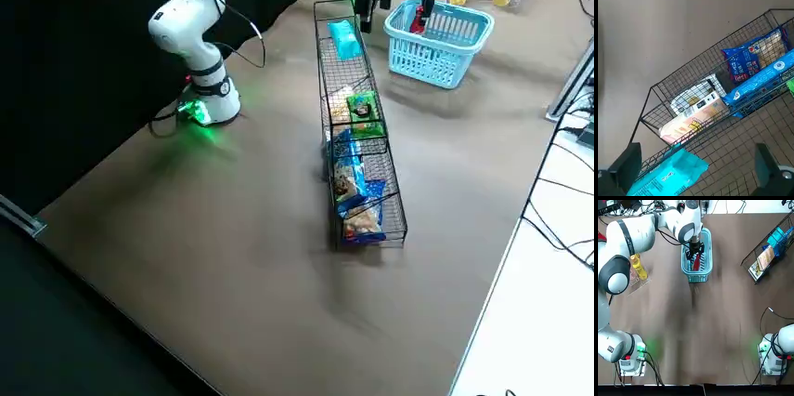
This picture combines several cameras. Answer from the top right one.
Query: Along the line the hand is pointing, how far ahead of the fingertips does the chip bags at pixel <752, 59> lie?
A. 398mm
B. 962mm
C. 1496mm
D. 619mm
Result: A
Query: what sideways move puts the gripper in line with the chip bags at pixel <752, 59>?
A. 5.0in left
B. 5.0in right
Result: B
